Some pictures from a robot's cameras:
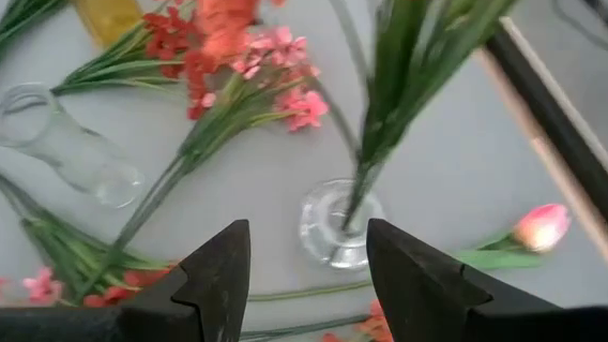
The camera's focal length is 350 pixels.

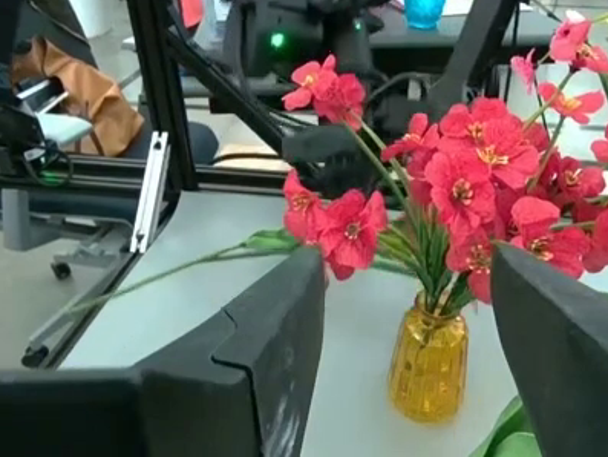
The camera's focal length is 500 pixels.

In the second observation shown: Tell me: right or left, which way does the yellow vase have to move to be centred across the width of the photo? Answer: left
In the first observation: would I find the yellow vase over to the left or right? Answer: left
